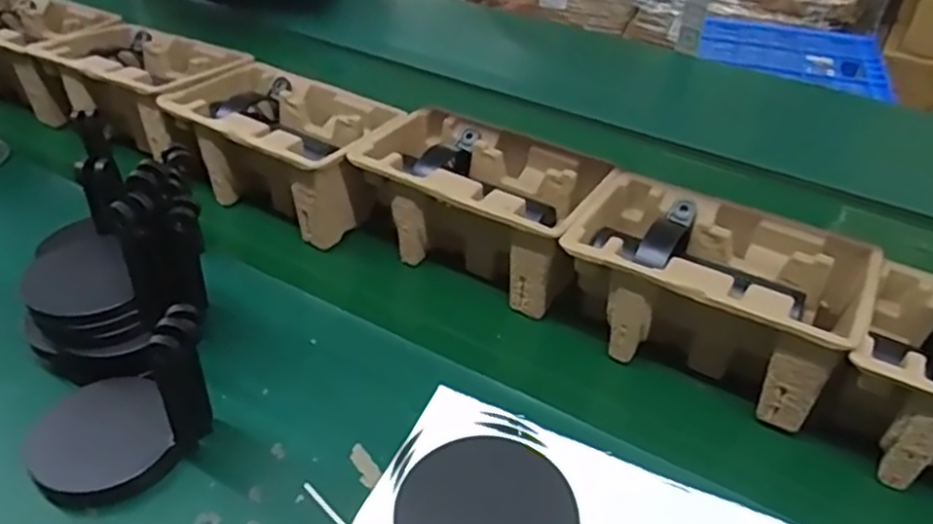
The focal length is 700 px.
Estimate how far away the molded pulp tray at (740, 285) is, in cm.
59.2
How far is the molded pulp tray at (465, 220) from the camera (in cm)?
68.8
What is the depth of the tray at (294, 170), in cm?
75.3
